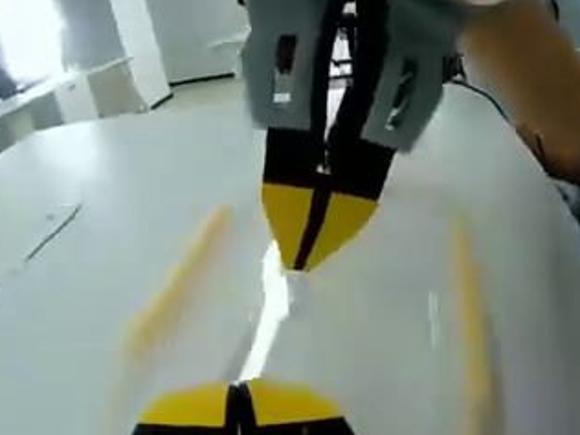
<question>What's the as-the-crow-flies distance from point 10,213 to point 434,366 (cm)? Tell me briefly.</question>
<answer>Estimated: 59.0 cm.</answer>
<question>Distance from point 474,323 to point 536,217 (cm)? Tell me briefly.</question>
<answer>Roughly 14.8 cm.</answer>
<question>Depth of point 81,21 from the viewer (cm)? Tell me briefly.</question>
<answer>355.1 cm from the camera.</answer>
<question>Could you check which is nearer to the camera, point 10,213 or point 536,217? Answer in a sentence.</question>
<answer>Point 536,217 is nearer the lens.</answer>
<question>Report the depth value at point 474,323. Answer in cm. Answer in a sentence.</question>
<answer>Its depth is about 22.4 cm.</answer>
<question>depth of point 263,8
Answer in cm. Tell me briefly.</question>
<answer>Somewhere near 11.8 cm.</answer>
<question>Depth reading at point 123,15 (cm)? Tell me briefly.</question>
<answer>Estimated at 361.9 cm.</answer>
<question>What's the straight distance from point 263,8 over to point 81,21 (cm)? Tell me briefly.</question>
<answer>Around 468.7 cm.</answer>
